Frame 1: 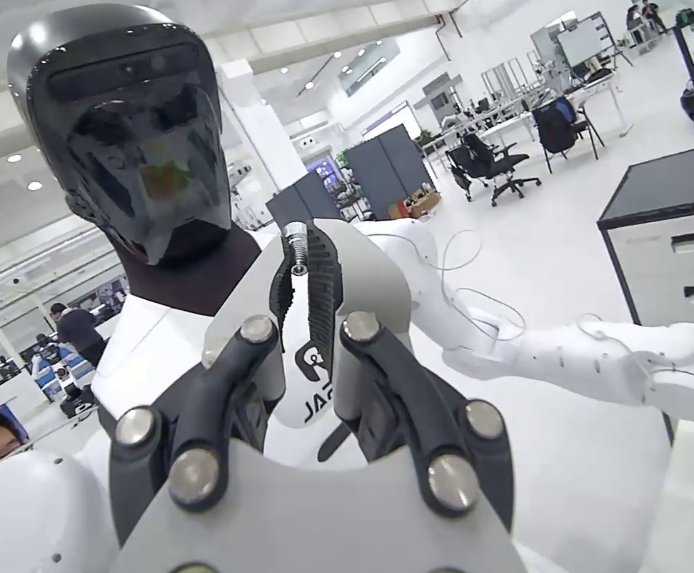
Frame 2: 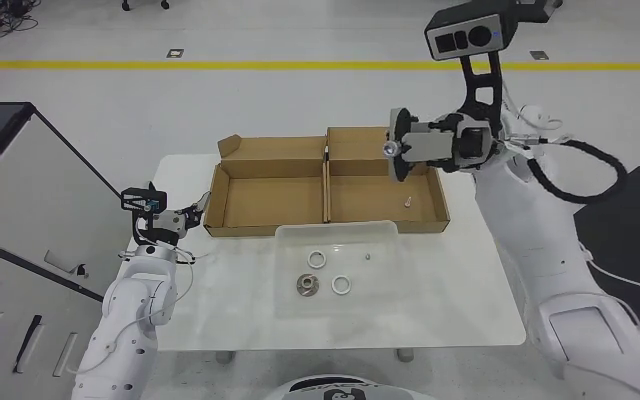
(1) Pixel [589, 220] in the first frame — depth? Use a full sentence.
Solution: Pixel [589, 220] in the first frame is at a depth of 2.87 metres.
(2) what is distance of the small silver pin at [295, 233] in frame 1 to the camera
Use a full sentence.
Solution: Seen from the camera, the small silver pin at [295, 233] in frame 1 lies at a depth of 0.13 metres.
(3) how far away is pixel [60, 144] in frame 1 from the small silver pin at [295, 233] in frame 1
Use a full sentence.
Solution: The real-world distance between the small silver pin at [295, 233] in frame 1 and pixel [60, 144] in frame 1 is approximately 0.25 metres.
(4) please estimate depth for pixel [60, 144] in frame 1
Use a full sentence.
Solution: The distance from the camera to pixel [60, 144] in frame 1 is 0.23 metres.
